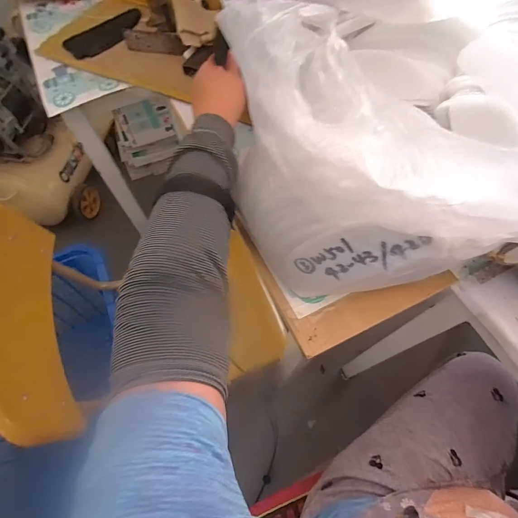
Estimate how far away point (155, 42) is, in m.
0.597
